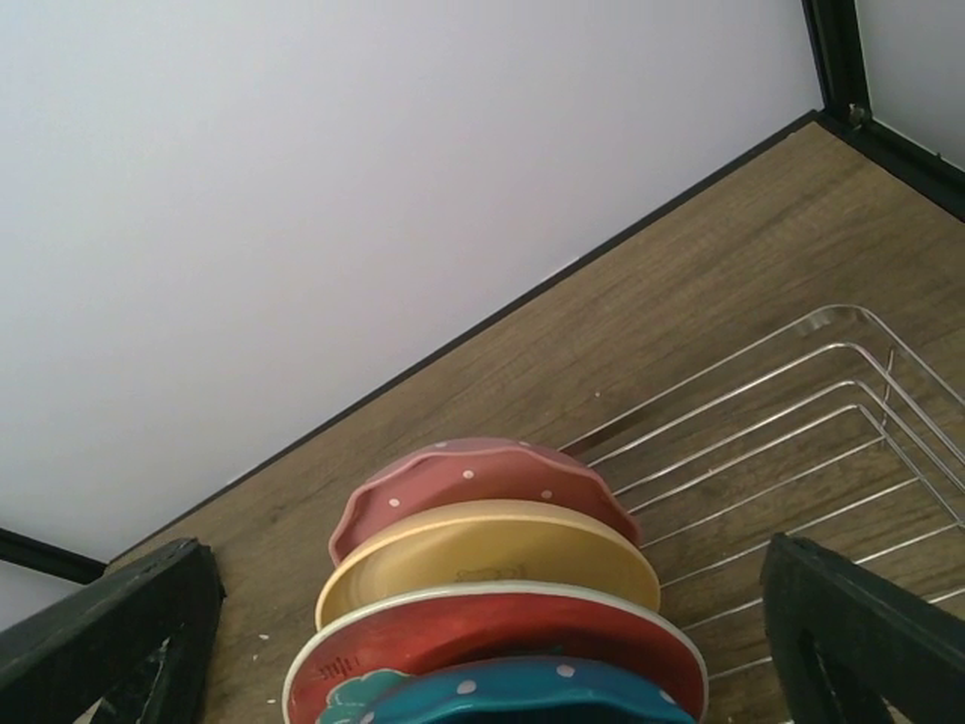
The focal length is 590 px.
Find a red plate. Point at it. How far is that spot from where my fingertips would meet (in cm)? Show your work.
Where the fingertips would meet: pixel (489, 574), depth ≈ 9.5 cm
Red plate: pixel (430, 629), depth ≈ 28.2 cm
Ahead = object depth - fingertip depth = 28.2 - 9.5 = 18.7 cm
Right of the fingertips ≈ -2.5 cm
Down from the fingertips ≈ 9.4 cm
Total distance = √(ahead² + right² + down²) = √(18.7² + (-2.5)² + 9.4²) = 21.1 cm
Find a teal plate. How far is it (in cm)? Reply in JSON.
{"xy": [561, 690], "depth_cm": 23.3}
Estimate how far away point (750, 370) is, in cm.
45.9
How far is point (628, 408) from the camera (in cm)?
50.7
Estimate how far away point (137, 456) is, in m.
0.780
